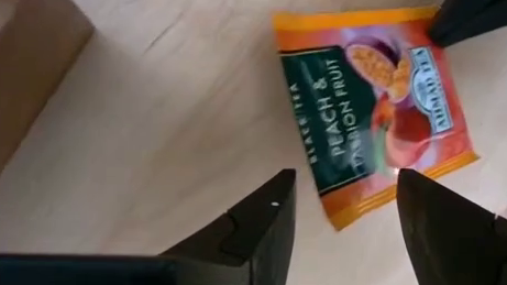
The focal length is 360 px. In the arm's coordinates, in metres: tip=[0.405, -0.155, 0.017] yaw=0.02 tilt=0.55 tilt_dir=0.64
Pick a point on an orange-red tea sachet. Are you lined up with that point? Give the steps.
Orange-red tea sachet: pixel (372, 109)
Going straight down, the gripper lands at: (312, 176)
Error right in the image ~ 0.023 m
Error up in the image ~ 0.023 m
Image right, in the arm's axes = (cos(yaw), sin(yaw)) = (cos(0.02), sin(0.02)) = (1.000, 0.020)
Image up, in the arm's axes = (-sin(yaw), cos(yaw)) = (-0.020, 1.000)
Move = error right * image right + error up * image up = 0.023 * (1.000, 0.020) + 0.023 * (-0.020, 1.000) = (0.023, 0.023) m
Goal = tip + move = (0.405, -0.155) + (0.023, 0.023) = (0.428, -0.132) m
Distance to move = sqrt(0.023**2 + 0.023**2) = 0.033 m
Lined up (within 0.02 m)? 0.033 >= 0.02, so no
